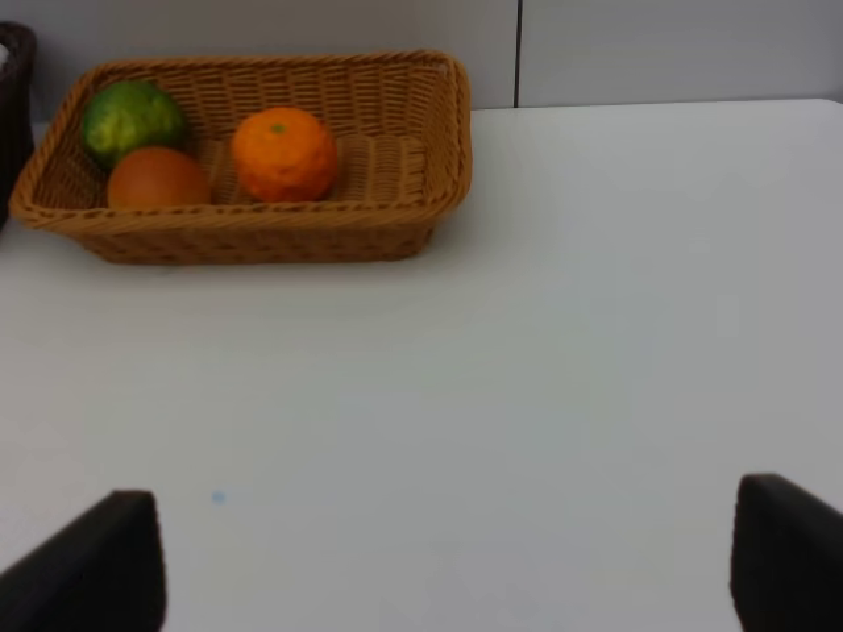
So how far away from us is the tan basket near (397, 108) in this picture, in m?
That's 0.651 m.
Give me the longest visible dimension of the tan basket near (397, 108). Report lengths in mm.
Somewhere around 304 mm.
